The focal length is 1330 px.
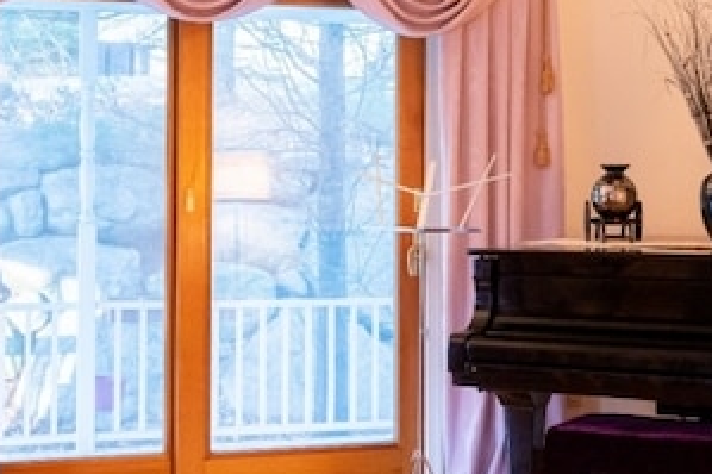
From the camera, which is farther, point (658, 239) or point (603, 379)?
point (658, 239)

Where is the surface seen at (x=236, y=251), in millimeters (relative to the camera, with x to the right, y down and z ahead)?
(-415, 48, 4713)

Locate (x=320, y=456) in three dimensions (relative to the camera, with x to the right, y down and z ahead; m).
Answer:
(-0.12, 0.77, 4.77)

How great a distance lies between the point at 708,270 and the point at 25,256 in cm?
231

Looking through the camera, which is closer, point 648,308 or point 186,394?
point 648,308

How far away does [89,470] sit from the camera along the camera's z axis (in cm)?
457

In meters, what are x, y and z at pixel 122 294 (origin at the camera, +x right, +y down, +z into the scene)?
(-0.80, 0.19, 4.67)

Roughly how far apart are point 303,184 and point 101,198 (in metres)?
0.70

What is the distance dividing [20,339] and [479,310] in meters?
1.70

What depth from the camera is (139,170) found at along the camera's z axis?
4.61 m

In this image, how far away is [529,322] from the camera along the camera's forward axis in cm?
378

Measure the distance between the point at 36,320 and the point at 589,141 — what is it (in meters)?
2.07

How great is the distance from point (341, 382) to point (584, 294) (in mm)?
1408

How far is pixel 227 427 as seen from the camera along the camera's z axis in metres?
4.78

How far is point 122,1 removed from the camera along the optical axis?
4.53 metres

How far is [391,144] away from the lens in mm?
4794

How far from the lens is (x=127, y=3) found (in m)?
4.56

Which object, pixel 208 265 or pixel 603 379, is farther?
pixel 208 265

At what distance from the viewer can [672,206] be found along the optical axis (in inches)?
197

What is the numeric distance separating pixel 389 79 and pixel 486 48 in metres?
0.41

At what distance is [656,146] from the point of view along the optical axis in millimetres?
4967
